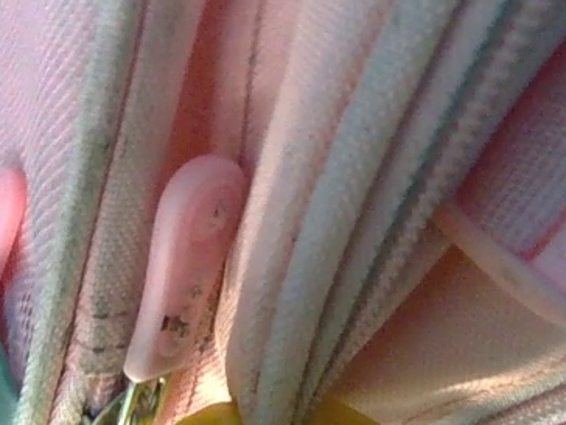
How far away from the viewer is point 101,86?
0.092m

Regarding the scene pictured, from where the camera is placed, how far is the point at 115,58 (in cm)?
9.1

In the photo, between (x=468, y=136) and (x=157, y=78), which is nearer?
(x=468, y=136)

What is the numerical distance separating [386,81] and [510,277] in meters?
0.032

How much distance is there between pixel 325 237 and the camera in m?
0.073

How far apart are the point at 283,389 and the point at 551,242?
39 mm

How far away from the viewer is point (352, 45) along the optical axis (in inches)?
2.84

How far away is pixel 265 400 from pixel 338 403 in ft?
0.042

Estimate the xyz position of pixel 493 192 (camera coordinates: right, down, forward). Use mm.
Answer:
(27, -3, 80)

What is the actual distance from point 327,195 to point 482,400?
0.062 m

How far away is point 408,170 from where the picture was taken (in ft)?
0.236

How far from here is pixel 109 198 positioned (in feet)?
0.317

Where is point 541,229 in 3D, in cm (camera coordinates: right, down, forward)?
(3.3, 0.2, 7.8)

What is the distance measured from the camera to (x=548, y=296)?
0.079 m

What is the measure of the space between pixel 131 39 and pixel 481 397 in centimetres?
8.6

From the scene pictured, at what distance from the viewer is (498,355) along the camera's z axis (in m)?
0.105

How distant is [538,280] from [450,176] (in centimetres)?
1.9

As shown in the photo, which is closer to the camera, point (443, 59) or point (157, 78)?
point (443, 59)

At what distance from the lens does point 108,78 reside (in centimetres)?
9.2

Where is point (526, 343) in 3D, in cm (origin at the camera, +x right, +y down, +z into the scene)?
(4.1, 2.2, 10.3)
